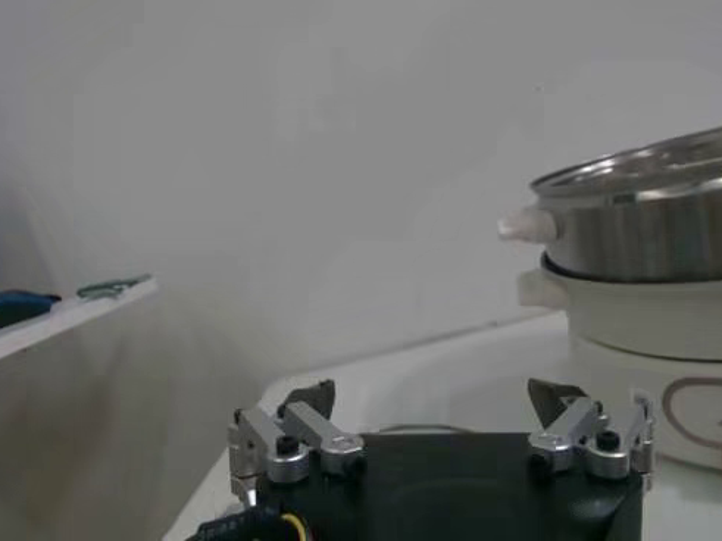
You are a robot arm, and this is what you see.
[request] How far into the scene is the surface at column 655, row 384, counting from the camera?
[1] 6 in
[2] 8 in
[3] 13 in
[reply] 3
[request] Could you estimate how far the surface at column 227, row 224 is from the camera?
[1] 64 in
[2] 30 in
[reply] 2
[request] Where along the depth axis is the surface at column 577, row 271, counting from the camera?
[1] 15 in
[2] 23 in
[3] 55 in
[4] 36 in
[reply] 1
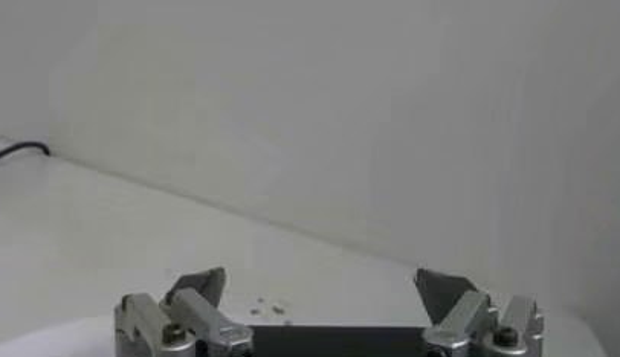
[request] How far into the scene is the surface at column 292, row 171, counting from the camera?
[1] 62 in
[2] 21 in
[3] 30 in
[4] 44 in
[reply] 2
[request] Could you estimate how far the surface at column 278, row 211 is from the camera?
[1] 35 in
[2] 14 in
[3] 22 in
[reply] 3
[request] Where along the depth axis is the surface at column 423, row 6, counting from the camera?
[1] 9 in
[2] 35 in
[3] 4 in
[4] 18 in
[reply] 4
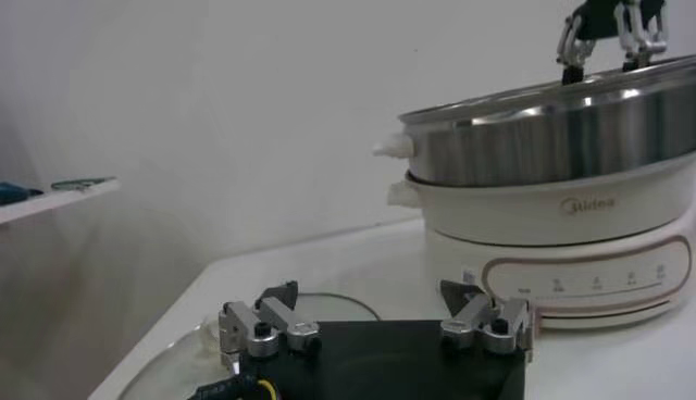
[request] How far into the scene is the surface at column 533, row 230, counting from the camera?
[1] 12 in
[2] 6 in
[reply] 1
[request] Could you estimate how far the surface at column 593, row 137 is from the camera?
[1] 11 in
[2] 3 in
[3] 1 in
[4] 5 in
[reply] 1
[request] Where along the depth axis is the surface at column 575, row 341, counting from the camera?
[1] 12 in
[2] 3 in
[3] 2 in
[4] 6 in
[reply] 1
